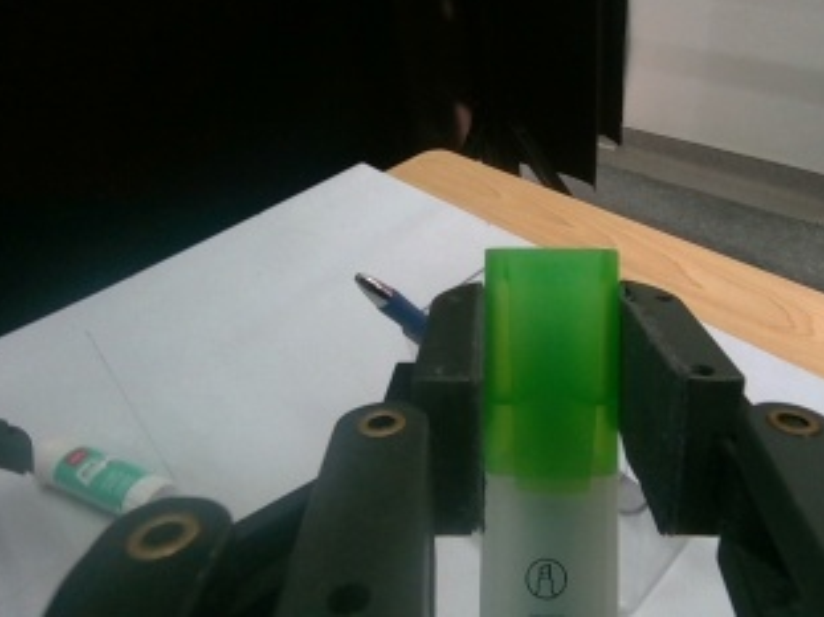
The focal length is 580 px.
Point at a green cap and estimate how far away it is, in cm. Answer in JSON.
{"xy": [549, 284], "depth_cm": 9.4}
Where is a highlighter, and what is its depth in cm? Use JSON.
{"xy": [549, 398], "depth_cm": 9.3}
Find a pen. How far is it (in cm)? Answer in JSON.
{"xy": [393, 305], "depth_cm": 24.3}
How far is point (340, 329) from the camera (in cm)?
41.8
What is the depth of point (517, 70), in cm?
144.9
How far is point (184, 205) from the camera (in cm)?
113.4
